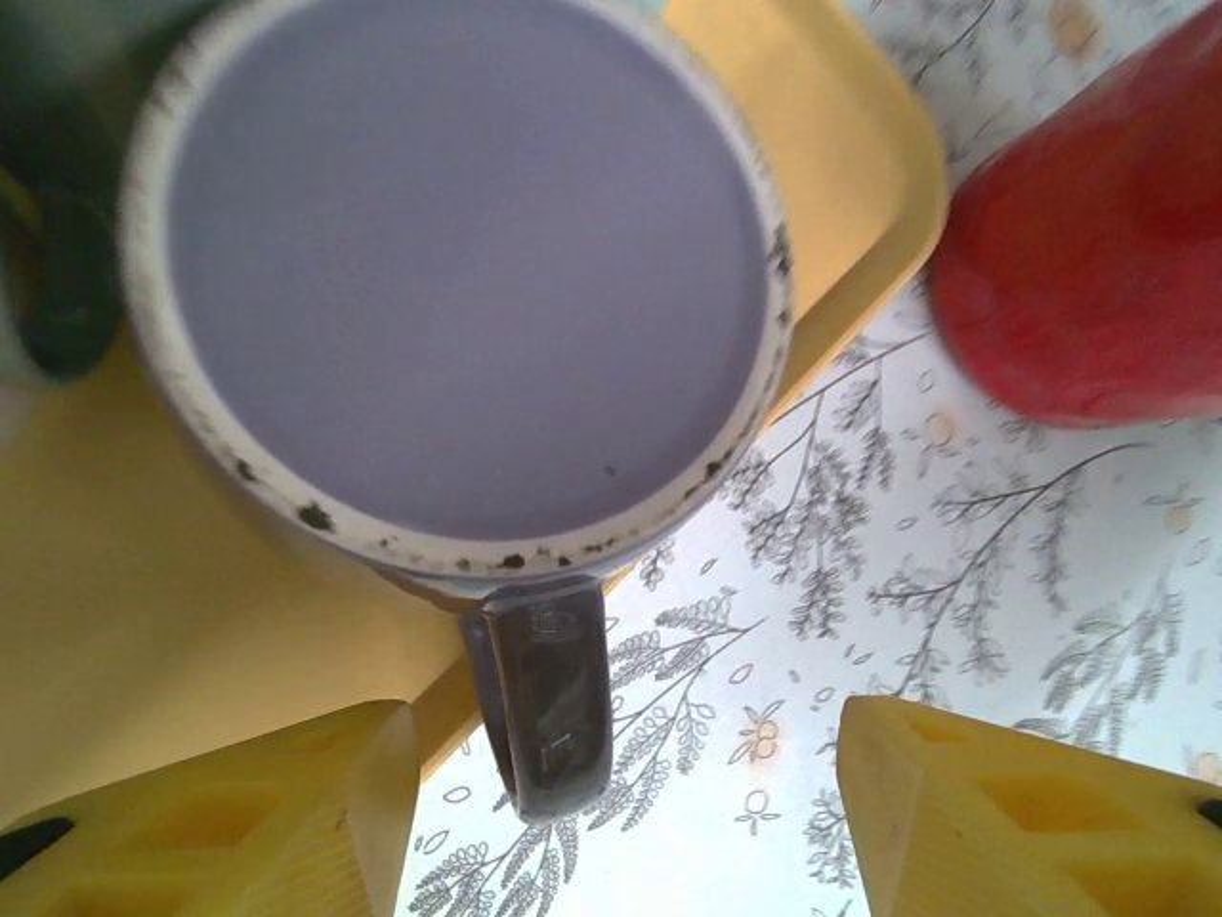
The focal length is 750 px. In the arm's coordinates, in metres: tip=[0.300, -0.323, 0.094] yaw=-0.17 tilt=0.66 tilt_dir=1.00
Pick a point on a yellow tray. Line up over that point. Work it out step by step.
Yellow tray: pixel (172, 631)
Where the gripper would land: (614, 720)
Offset right in the picture ~ -0.072 m
Offset up in the picture ~ 0.010 m
Picture right, in the arm's axes = (cos(yaw), sin(yaw)) = (cos(-0.17), sin(-0.17)) = (0.986, -0.169)
Picture up, in the arm's axes = (-sin(yaw), cos(yaw)) = (0.169, 0.986)
Move = offset right * picture right + offset up * picture up = -0.072 * (0.986, -0.169) + 0.010 * (0.169, 0.986) = (-0.069, 0.022) m
Target = tip + move = (0.300, -0.323) + (-0.069, 0.022) = (0.231, -0.301) m
Distance to move = sqrt((-0.069)**2 + 0.022**2) = 0.072 m
Lined up already (within 0.02 m)? 0.072 >= 0.02, so no
